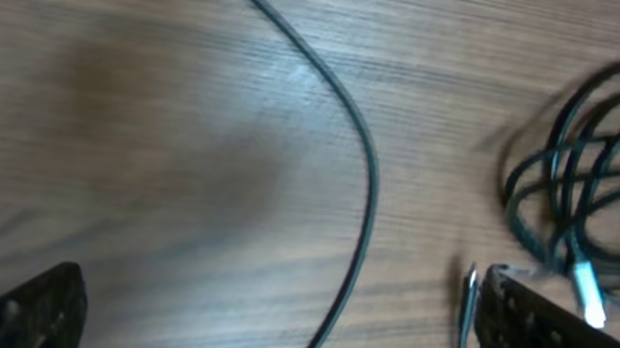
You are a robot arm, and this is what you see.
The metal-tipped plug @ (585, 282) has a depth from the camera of 21.8 cm.
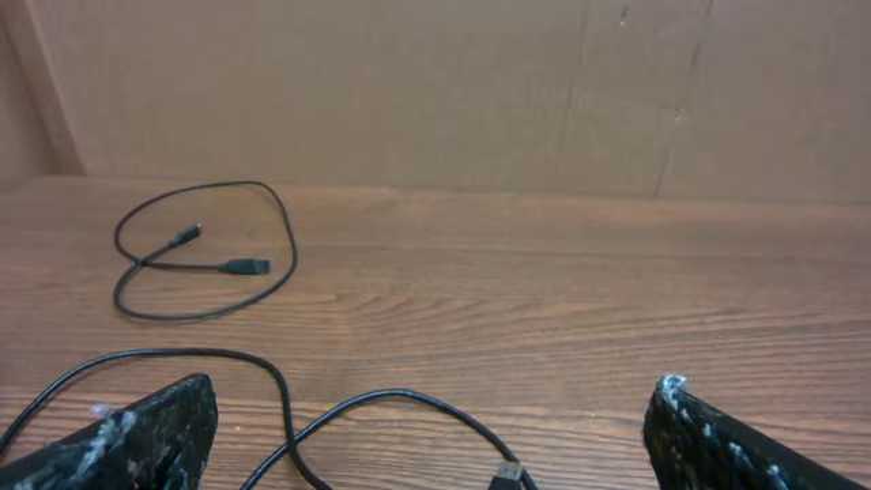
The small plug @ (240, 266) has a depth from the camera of 42.8 cm.
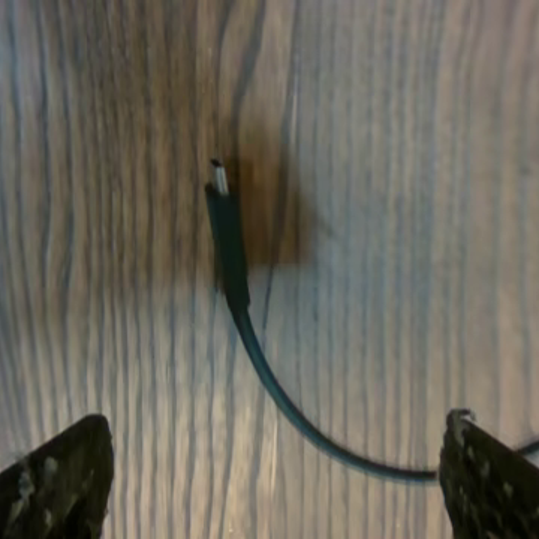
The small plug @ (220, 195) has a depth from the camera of 12.4 cm.
